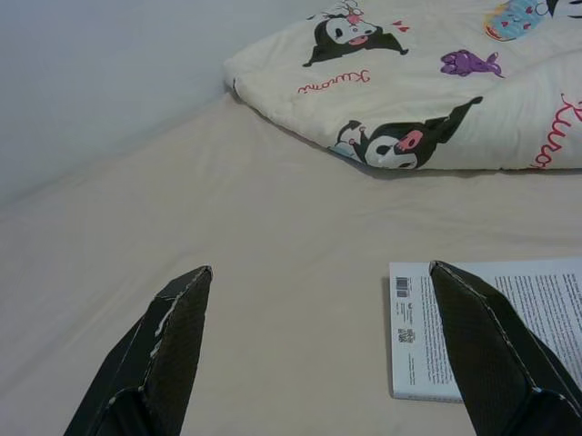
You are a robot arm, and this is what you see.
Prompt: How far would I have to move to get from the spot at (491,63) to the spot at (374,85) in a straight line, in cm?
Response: 21.6 centimetres.

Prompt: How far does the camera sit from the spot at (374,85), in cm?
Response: 70.8 centimetres.

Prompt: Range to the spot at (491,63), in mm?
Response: 686 millimetres.

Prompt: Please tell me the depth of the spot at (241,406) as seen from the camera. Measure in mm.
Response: 391 millimetres.

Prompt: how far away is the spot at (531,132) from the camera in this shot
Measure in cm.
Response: 50.5 centimetres.

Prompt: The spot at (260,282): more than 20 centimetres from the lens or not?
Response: Yes.

